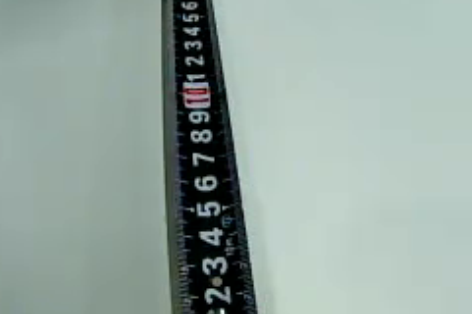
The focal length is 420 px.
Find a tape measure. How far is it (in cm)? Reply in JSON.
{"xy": [215, 295], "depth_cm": 11.5}
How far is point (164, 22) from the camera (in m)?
0.20
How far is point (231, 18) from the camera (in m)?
0.21
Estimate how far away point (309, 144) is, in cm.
17.2
